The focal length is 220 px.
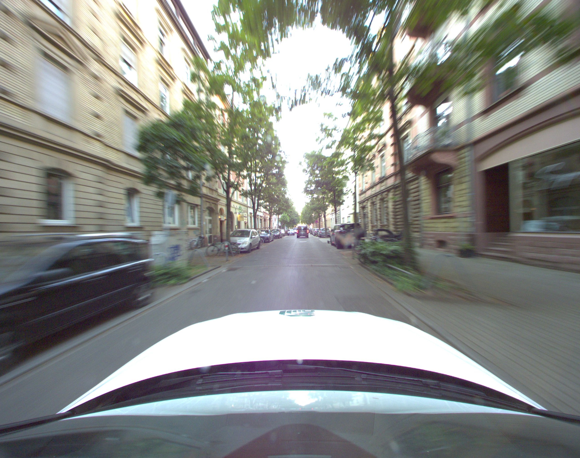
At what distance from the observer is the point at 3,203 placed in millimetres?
5858

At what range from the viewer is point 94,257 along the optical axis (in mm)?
3744

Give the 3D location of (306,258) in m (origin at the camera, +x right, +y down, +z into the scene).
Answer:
(0.66, 1.59, 11.48)

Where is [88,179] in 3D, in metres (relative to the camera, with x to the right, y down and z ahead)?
(-7.78, -1.80, 8.20)

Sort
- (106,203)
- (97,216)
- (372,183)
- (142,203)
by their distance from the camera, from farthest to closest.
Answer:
(372,183) > (142,203) > (106,203) > (97,216)

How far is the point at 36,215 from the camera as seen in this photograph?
655 centimetres

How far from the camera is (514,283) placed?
5016mm

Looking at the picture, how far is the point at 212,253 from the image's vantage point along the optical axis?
14.4 metres

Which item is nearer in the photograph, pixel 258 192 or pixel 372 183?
pixel 372 183

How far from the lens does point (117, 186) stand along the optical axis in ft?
31.7

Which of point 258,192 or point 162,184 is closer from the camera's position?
point 162,184

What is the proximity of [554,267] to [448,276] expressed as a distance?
9.07 ft

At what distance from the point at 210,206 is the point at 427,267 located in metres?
17.1

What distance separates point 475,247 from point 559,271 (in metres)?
2.90

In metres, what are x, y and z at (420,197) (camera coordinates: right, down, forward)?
(7.23, -1.70, 12.36)

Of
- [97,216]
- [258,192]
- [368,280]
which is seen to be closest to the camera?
[368,280]

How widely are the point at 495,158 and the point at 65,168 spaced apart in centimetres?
1500

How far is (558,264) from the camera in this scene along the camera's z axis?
5.74m

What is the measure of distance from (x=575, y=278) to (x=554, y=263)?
3.70 ft

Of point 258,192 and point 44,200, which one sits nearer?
point 44,200

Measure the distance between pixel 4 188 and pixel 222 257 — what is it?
806 cm

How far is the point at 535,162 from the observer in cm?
882

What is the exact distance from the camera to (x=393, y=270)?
636cm
